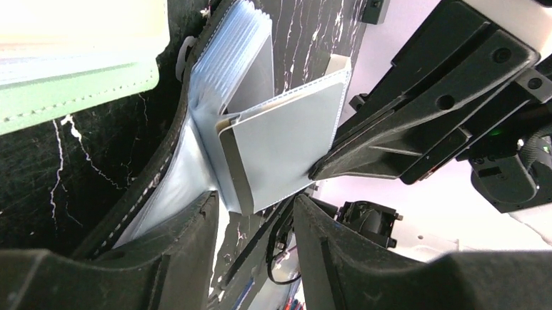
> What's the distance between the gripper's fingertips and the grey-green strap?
about 10.3 centimeters
